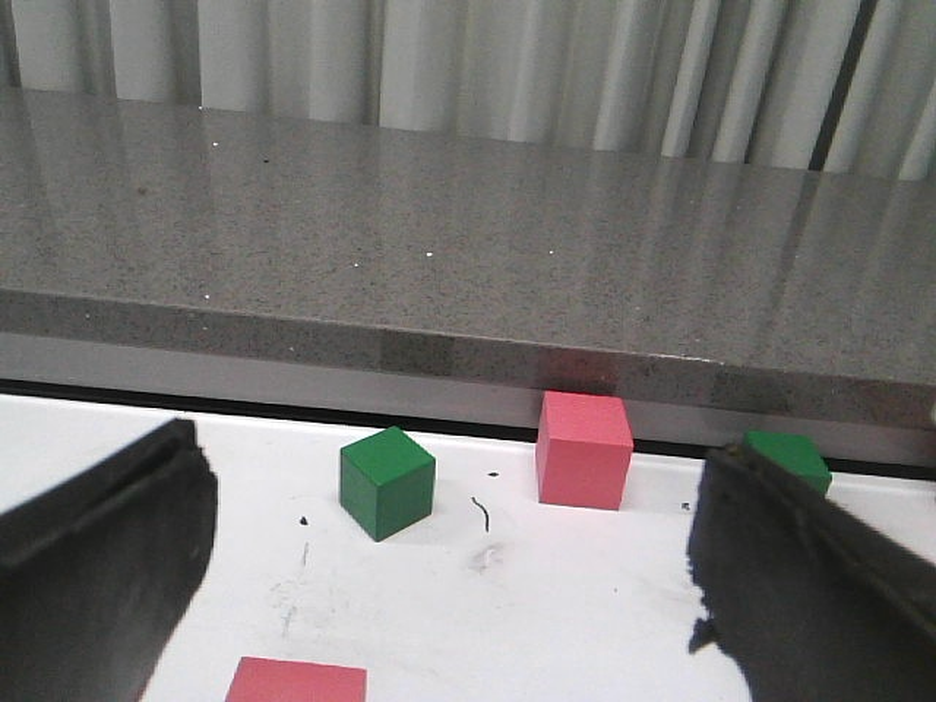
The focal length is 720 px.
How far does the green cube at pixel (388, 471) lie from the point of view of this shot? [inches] ~18.5 in
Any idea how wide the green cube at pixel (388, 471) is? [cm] ~7.2 cm
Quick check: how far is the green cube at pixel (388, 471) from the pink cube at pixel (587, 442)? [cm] ~13.9 cm
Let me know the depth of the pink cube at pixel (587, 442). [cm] ~50.0 cm
